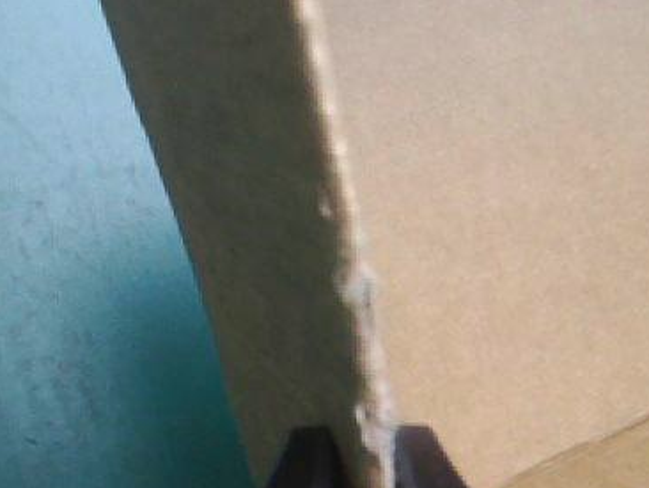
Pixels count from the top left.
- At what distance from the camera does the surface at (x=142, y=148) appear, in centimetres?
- 36.9 cm
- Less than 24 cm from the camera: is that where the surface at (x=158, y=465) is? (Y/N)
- N
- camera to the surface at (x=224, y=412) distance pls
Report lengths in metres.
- 0.355 m
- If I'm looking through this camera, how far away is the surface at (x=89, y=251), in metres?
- 0.354 m
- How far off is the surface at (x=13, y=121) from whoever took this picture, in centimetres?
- 35.7 cm
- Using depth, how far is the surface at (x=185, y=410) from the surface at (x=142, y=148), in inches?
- 4.3 in
